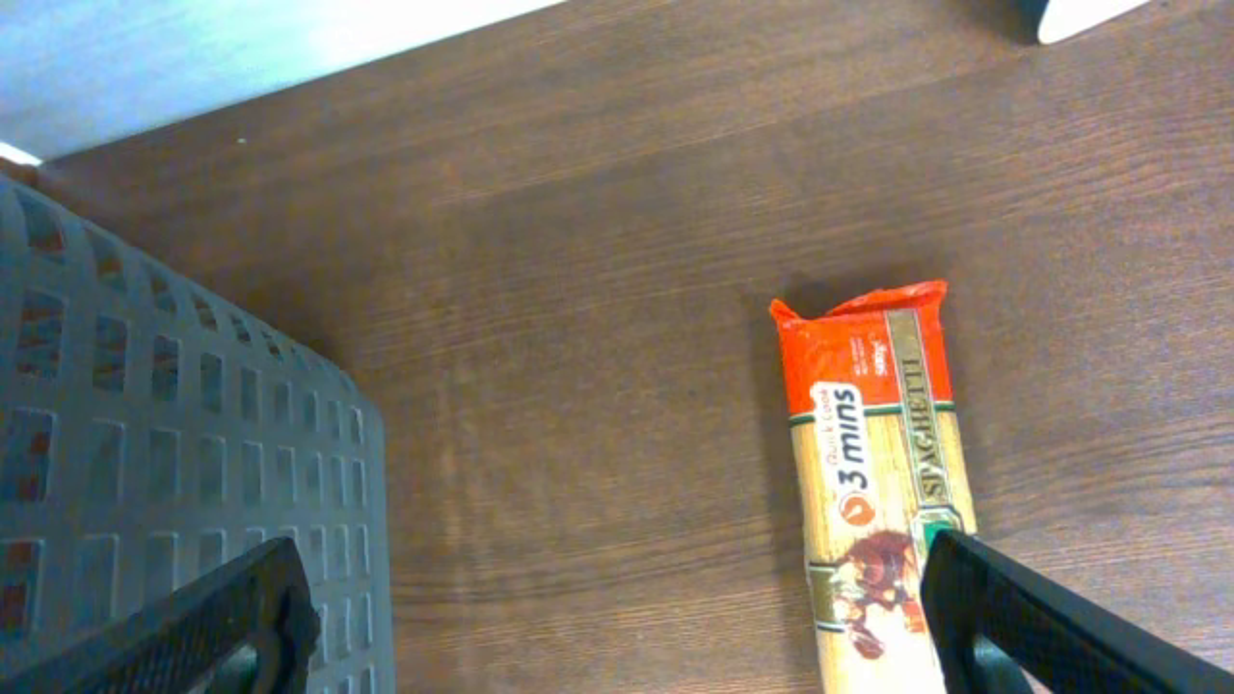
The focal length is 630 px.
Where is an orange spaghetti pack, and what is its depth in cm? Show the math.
Location: (868, 378)
Edge pixels: (802, 503), (966, 482)
Size in pixels = √((966 − 802)² + (503 − 482)²) = 165 px
True size ≈ 8.1 cm
Depth = focal length × true size / size in pixels = 630 × 8.1 / 165 = 30.9 cm
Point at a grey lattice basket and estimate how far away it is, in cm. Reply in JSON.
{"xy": [195, 436], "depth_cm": 23.2}
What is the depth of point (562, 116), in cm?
44.7
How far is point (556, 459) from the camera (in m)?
0.386
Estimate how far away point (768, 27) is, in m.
0.432
